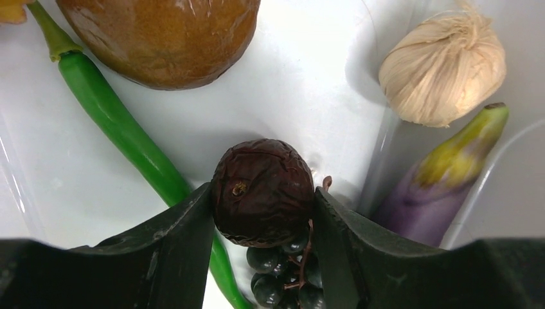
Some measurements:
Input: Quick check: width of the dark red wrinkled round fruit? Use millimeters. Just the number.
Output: 46
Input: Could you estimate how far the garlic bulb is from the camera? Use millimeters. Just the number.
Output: 104
